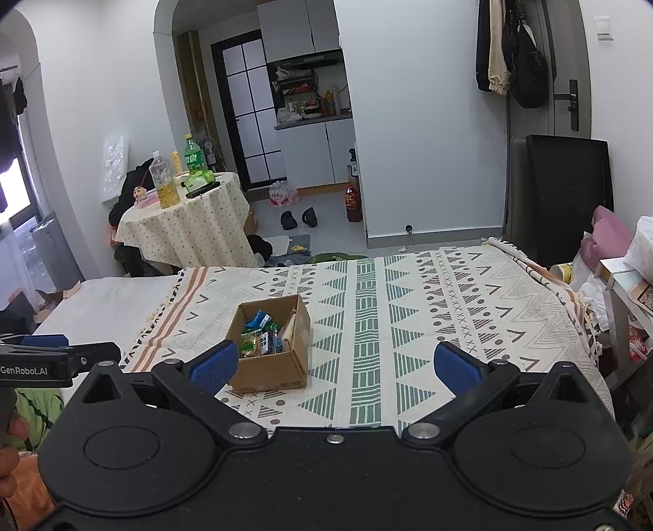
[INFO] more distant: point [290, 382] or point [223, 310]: point [223, 310]
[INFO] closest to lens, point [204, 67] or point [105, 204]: point [105, 204]
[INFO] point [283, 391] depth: 21.9 inches
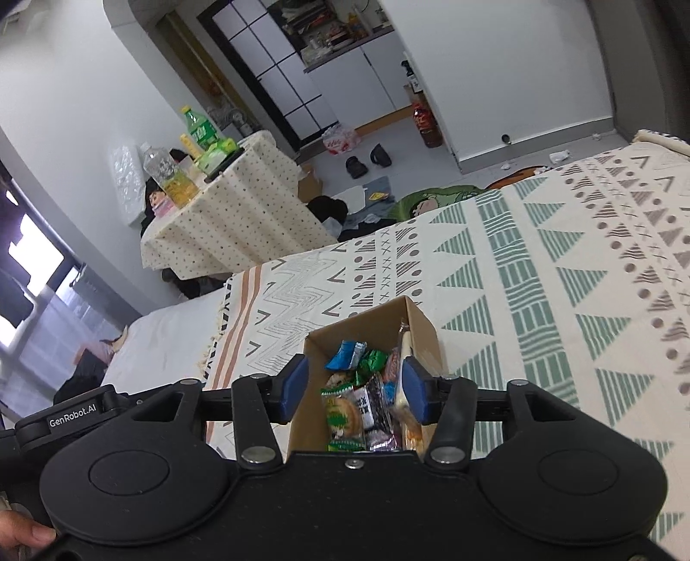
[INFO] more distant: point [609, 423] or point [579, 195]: point [579, 195]
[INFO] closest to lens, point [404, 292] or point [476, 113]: point [404, 292]
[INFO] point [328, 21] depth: 84.1 inches
